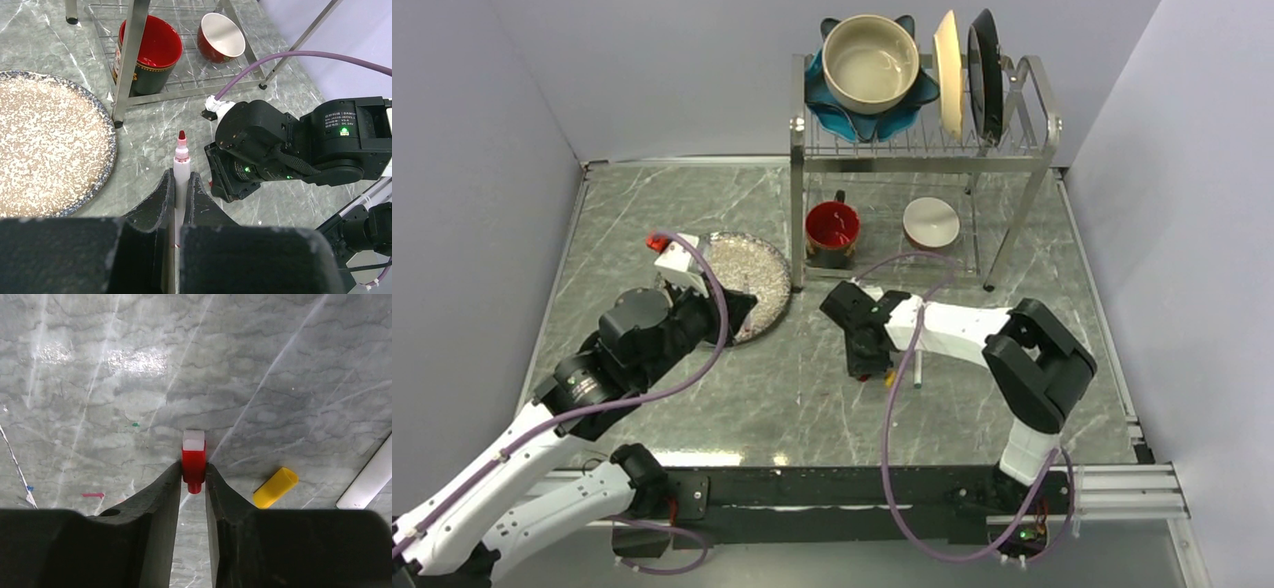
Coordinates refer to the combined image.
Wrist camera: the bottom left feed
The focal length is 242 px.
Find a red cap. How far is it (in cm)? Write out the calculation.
Position in the image: (193, 459)
Endpoints: (182, 462), (205, 462)
Span in the image = 205 - 182 = 23 px
True span: about 1.3 cm
Distance from the camera = focal length * true span / span in the image = 242 * 1.3 / 23 = 13.7 cm
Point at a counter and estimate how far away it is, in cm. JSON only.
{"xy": [92, 386], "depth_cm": 12.3}
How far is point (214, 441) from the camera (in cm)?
13.9
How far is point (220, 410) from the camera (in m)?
0.127
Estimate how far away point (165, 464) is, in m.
0.150
